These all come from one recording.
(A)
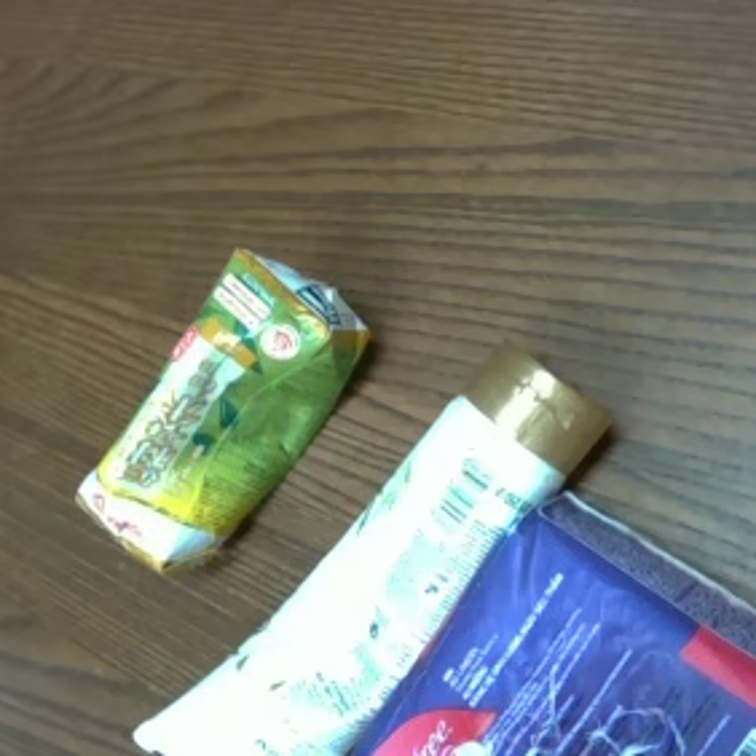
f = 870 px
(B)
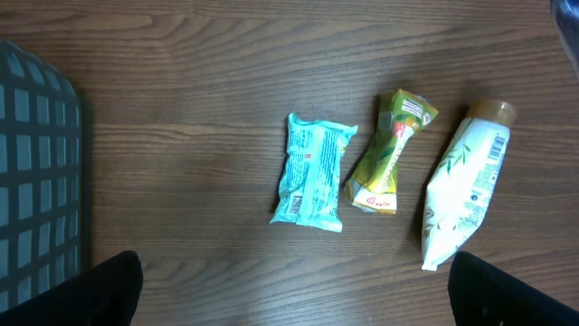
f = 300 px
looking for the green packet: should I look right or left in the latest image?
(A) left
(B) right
(B)
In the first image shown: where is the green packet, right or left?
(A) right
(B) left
(B)
